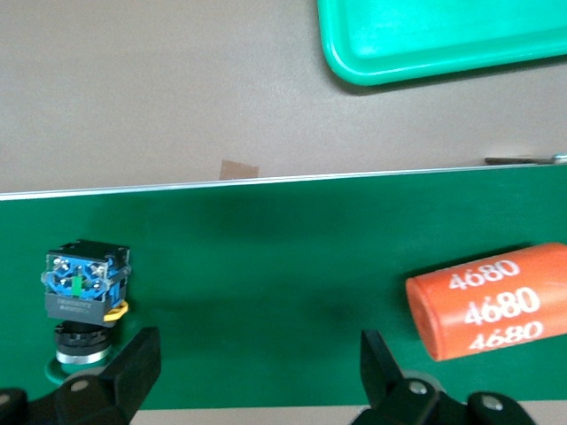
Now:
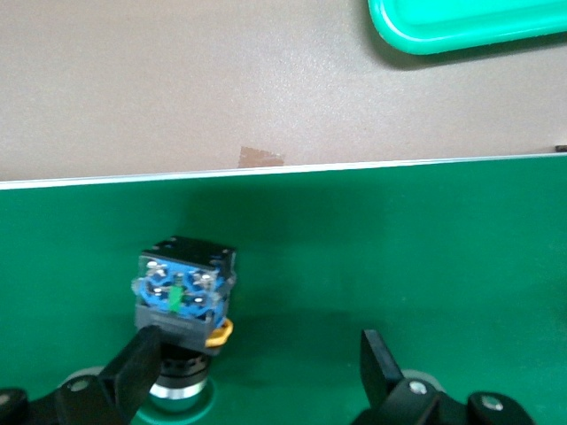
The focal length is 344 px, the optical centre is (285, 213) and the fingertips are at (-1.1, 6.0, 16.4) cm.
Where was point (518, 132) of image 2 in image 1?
[454, 147]
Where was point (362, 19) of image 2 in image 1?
[320, 54]
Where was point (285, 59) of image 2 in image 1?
[258, 87]
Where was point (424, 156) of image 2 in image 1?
[377, 167]
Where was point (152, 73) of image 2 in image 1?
[147, 98]
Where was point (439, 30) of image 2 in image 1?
[382, 65]
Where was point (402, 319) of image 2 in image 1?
[341, 303]
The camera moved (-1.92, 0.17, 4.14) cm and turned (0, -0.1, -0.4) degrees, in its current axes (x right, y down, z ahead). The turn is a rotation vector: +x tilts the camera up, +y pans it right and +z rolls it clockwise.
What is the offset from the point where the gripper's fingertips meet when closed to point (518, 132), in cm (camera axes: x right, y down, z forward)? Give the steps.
In image 1: (454, 147)
Lens distortion: small
With the camera's turn undone = (454, 147) rotated by (0, 0.1, 0.4) degrees = (455, 148)
Parallax in x = 455 − 518 = -63 px
Pixels from centre = 455 − 285 = 170 px
Depth = (focal length × move right − pixels from centre × move ahead) / parallax = (344 × (-1.92) − 170 × 4.14) / (-63) = (-660.48 − 703.8) / (-63) = -1364.28 / (-63) = 21.7 cm
Right of the camera ≈ 14.9 cm
Down from the camera ≈ -5.2 cm
Offset = (right, down, depth) − fingertips = (14.9, -5.2, 21.7) − (-1.1, 6.0, 16.4) = (16.0, -11.2, 5.3) cm
Between the fingers? no
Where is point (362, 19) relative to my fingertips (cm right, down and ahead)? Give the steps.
In image 1: (320, 54)
Lens distortion: small
With the camera's turn undone = (320, 54) rotated by (0, 0.1, 0.4) degrees = (322, 54)
Parallax in x = 322 − 362 = -40 px
Pixels from centre = 322 − 285 = 37 px
Depth = (focal length × move right − pixels from centre × move ahead) / parallax = (344 × (-1.92) − 37 × 4.14) / (-40) = (-660.48 − 153.18) / (-40) = -813.66 / (-40) = 20.3 cm
Right of the camera ≈ 4.6 cm
Down from the camera ≈ -11.6 cm
Offset = (right, down, depth) − fingertips = (4.6, -11.6, 20.3) − (-1.1, 6.0, 16.4) = (5.7, -17.6, 3.9) cm
Between the fingers? no
